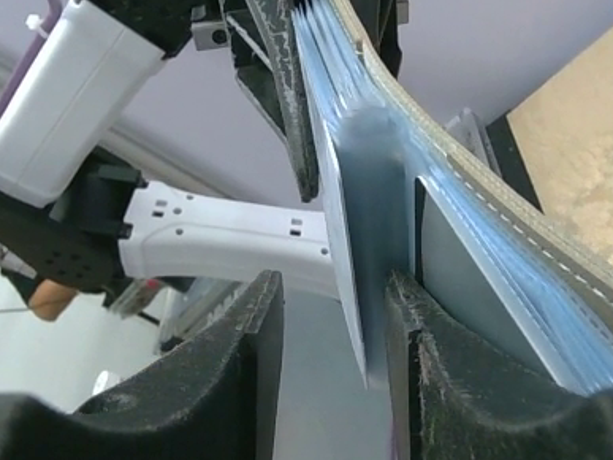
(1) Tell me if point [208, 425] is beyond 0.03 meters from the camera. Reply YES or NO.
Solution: YES.
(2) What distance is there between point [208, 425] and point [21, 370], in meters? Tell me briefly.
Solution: Best guess: 2.954 meters.
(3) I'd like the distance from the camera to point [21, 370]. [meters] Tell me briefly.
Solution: Maybe 2.707 meters.
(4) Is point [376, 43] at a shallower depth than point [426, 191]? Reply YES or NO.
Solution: NO.
